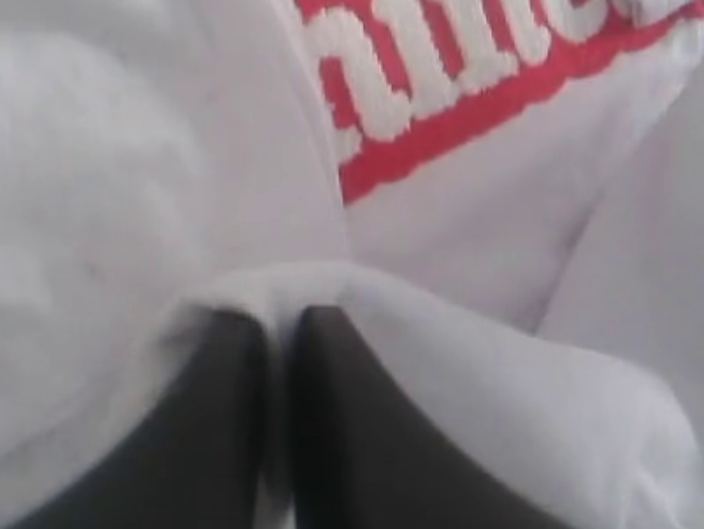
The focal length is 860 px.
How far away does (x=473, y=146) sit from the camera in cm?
29.7

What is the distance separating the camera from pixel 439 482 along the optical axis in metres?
0.080

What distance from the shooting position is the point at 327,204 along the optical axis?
25.3 centimetres

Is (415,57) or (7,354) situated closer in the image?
(7,354)

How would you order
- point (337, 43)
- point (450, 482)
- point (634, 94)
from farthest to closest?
point (634, 94), point (337, 43), point (450, 482)

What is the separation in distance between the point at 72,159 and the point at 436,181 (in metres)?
0.124

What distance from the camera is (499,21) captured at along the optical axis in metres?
0.305

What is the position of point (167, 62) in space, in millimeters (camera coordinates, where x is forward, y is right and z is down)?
(225, -49, -54)

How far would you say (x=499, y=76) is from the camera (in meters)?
0.303

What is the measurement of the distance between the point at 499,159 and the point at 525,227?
2.6cm

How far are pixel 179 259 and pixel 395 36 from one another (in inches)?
4.22

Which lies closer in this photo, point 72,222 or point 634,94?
point 72,222

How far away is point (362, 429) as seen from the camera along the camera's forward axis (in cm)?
9.0

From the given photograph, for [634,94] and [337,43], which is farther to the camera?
[634,94]

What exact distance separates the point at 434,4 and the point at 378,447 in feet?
0.752

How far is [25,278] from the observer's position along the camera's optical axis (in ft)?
0.671

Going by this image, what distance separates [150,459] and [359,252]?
18.8cm

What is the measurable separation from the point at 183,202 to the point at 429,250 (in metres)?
0.091

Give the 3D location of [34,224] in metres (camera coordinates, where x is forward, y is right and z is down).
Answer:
(0.207, -0.077, -0.010)

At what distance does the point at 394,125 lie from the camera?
277 millimetres

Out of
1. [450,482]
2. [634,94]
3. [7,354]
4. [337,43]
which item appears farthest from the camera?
[634,94]

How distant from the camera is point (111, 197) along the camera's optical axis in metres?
0.217

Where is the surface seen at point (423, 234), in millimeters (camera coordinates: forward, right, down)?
(284, 23, -10)
